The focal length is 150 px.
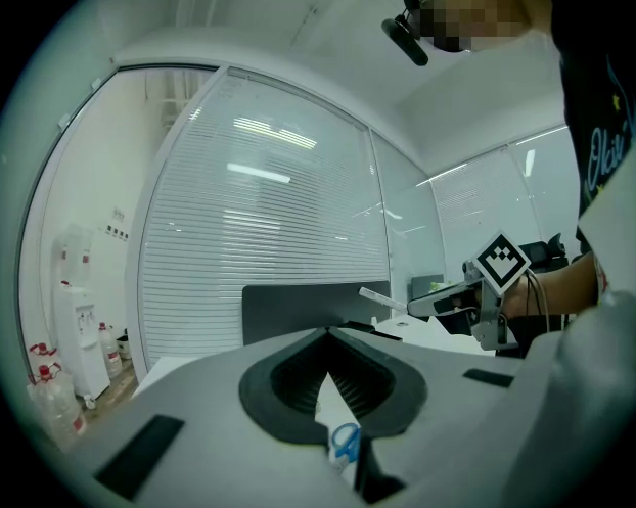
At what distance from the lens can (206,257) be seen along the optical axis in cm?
47.4

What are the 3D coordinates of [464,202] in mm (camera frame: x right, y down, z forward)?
(1847, -649, 1437)

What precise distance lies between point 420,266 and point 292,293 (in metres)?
1.19

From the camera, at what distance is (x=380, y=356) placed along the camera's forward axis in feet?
0.22

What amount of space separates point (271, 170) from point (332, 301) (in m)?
0.66

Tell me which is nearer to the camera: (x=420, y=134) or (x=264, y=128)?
(x=264, y=128)

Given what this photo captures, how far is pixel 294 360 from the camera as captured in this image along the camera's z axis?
2.86 inches

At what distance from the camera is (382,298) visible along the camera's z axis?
0.892 ft

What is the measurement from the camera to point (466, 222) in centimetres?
142.4

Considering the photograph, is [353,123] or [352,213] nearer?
[352,213]

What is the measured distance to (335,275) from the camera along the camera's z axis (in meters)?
0.74

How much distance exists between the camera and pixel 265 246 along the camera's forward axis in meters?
0.59

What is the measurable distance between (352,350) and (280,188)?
701mm

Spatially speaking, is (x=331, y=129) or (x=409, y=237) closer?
(x=331, y=129)

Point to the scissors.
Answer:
[347,442]

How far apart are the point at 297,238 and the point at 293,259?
3.58 inches

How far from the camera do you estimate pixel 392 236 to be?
3.359ft

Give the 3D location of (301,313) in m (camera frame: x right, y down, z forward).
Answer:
(-0.067, 0.233, 0.584)
